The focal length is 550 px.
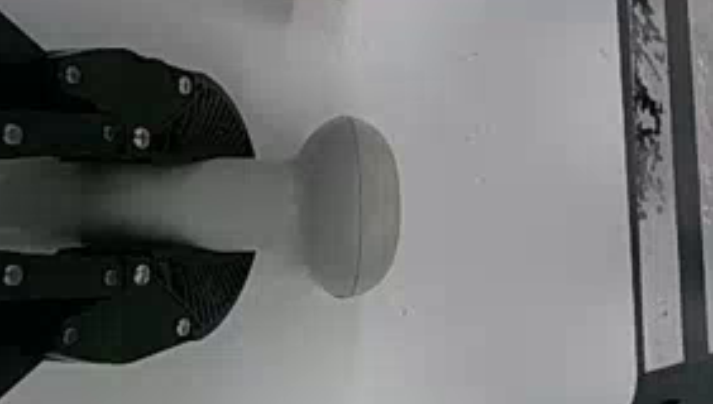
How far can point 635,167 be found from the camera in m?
2.166

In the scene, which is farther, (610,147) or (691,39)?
(691,39)

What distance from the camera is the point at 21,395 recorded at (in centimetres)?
19.5

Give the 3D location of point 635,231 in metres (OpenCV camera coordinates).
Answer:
(1.138, 0.119, 2.116)

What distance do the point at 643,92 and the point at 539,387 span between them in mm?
2303

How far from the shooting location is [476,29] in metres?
0.364

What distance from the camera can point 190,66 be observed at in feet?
0.781

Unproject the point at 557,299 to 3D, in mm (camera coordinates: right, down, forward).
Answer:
(150, 73, 393)

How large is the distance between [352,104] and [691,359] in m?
2.702

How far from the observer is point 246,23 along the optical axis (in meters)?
0.257

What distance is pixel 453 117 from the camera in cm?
34.0

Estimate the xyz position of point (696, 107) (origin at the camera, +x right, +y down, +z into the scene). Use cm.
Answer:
(178.0, -49.8, 267.5)

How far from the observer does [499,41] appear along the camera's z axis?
377 mm

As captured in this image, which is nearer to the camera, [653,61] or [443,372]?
[443,372]

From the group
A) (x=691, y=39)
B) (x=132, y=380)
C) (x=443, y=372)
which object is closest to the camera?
(x=132, y=380)

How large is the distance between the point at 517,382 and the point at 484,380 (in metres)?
0.036

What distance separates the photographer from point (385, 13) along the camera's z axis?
31.2cm

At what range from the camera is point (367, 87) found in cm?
29.8

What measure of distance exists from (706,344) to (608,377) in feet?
8.529

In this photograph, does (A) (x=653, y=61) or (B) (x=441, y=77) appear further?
(A) (x=653, y=61)

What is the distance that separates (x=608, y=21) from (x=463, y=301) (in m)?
0.324

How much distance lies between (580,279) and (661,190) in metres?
2.233

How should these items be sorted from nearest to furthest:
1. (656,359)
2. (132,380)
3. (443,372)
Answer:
(132,380)
(443,372)
(656,359)
